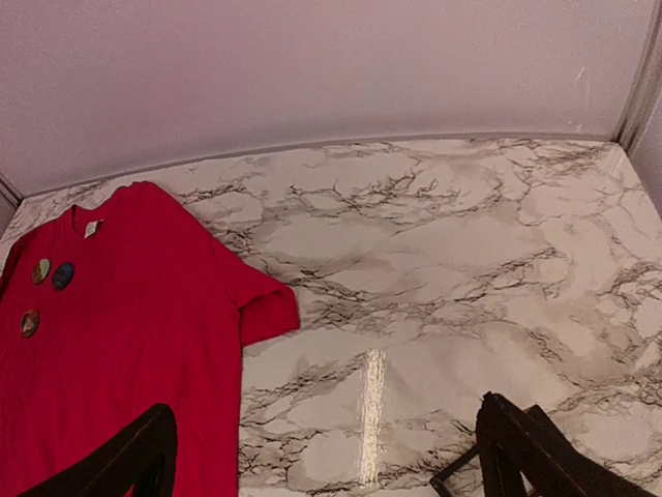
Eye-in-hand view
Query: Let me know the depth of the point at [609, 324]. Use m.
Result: 0.253 m
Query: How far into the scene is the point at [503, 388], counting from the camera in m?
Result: 0.250 m
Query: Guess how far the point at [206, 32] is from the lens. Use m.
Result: 0.359 m
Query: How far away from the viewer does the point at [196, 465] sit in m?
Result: 0.251 m
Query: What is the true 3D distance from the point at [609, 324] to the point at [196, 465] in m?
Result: 0.393 m
